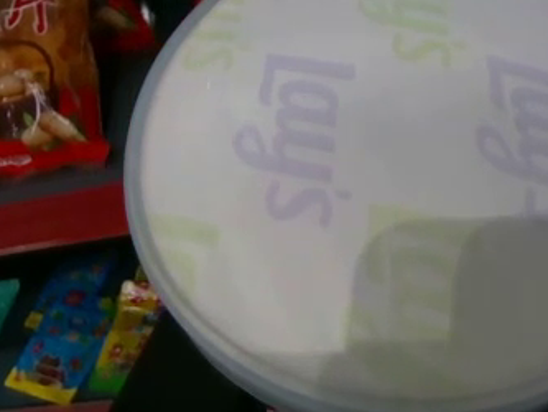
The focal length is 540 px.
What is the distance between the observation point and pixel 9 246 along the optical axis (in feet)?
1.383

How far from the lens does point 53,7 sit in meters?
0.413

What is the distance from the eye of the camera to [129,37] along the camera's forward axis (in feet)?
1.637

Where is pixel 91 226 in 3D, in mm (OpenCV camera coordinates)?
(-125, 14, 390)

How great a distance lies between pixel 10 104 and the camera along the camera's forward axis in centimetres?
40.4

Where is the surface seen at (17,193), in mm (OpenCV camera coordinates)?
(-183, -9, 411)

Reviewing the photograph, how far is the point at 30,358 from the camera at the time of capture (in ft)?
2.702

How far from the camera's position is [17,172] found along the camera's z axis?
1.364 feet

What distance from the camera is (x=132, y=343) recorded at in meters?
0.776

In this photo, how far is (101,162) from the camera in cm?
39.4

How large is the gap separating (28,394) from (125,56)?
546 millimetres

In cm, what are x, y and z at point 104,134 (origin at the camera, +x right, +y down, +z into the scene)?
(-12.4, -5.4, 41.5)

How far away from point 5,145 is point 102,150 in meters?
0.075

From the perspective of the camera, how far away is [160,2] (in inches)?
20.17
